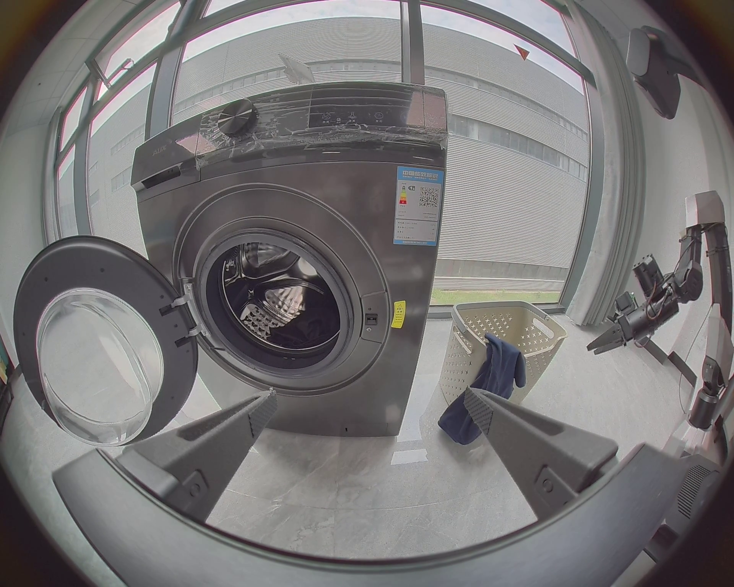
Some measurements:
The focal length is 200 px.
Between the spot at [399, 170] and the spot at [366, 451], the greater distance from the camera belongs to the spot at [366, 451].
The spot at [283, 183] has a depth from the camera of 9.7 inches.
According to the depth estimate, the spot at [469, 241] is 42.8 inches from the camera.
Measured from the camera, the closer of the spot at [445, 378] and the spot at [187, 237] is the spot at [187, 237].
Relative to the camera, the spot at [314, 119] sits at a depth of 8.0 inches.
